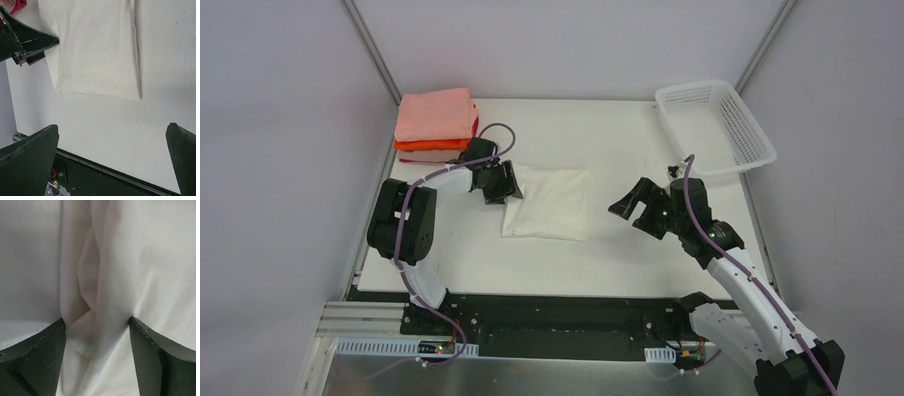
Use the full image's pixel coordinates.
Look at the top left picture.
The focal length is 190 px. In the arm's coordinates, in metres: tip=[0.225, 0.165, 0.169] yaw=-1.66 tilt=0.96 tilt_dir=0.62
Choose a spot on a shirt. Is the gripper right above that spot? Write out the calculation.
Shirt: pixel (97, 47)
Where the gripper would land: (185, 97)
Error right in the image ≈ -0.180 m
Error up in the image ≈ 0.077 m
Image right, in the arm's axes = (cos(yaw), sin(yaw)) = (cos(-1.66), sin(-1.66)) = (-0.089, -0.996)
Image up, in the arm's axes = (-sin(yaw), cos(yaw)) = (0.996, -0.089)
Move = error right × image right + error up × image up = -0.180 × (-0.089, -0.996) + 0.077 × (0.996, -0.089) = (0.093, 0.172) m
New position = tip + move = (0.225, 0.165) + (0.093, 0.172) = (0.318, 0.337) m
Distance to move = √(0.093² + 0.172²) = 0.196 m
Lined up (within 0.02 m)? 0.196 ≥ 0.02, so no
